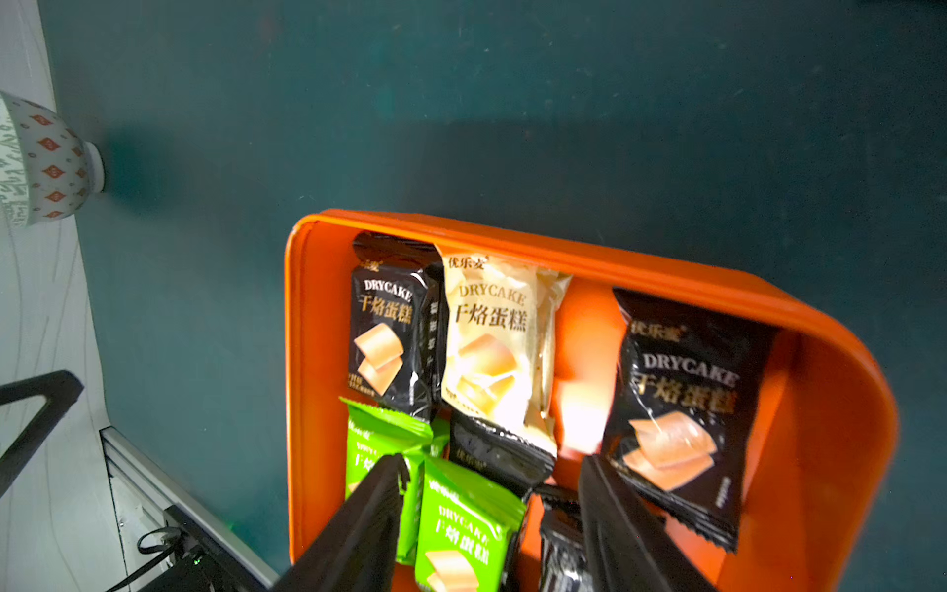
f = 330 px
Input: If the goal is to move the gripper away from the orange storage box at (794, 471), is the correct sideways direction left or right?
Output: left
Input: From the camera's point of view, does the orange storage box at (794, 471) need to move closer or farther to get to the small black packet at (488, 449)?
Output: farther
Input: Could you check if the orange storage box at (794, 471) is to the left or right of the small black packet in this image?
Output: right
